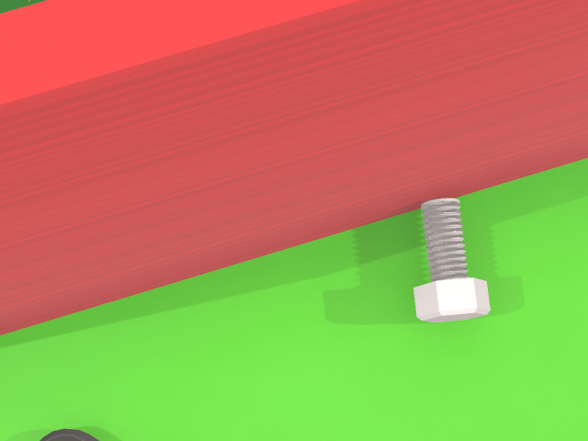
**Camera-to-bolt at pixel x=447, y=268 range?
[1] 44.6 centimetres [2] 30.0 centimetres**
2

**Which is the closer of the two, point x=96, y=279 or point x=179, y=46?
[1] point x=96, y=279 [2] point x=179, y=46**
2

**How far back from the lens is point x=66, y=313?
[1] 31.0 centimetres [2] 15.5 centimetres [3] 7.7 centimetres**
1

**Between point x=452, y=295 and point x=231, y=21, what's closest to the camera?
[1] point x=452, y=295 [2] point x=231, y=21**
2

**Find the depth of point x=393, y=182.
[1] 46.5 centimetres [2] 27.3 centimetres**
2

